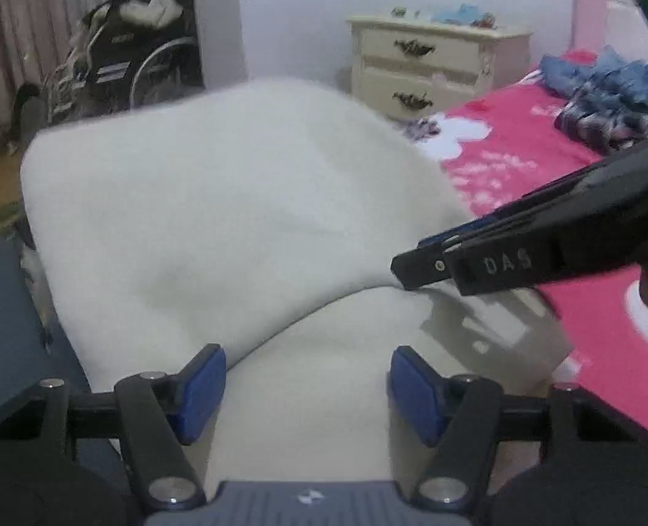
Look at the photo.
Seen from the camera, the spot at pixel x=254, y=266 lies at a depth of 0.177 m.
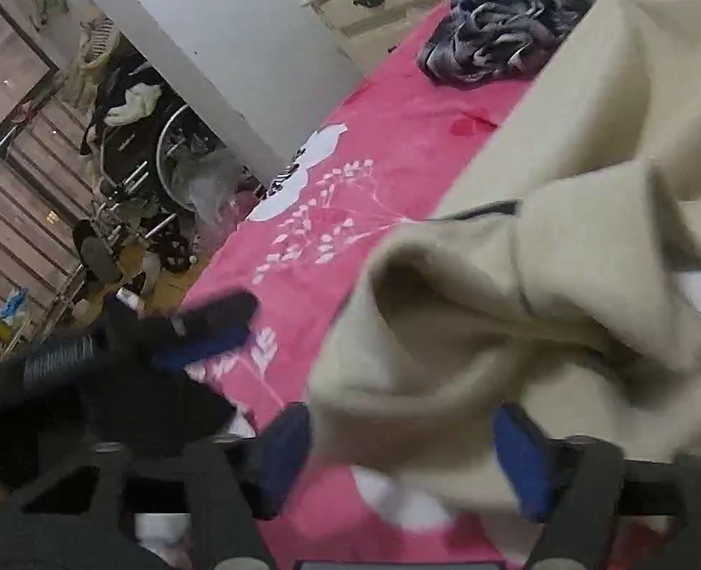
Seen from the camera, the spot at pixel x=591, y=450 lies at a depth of 0.087 m.
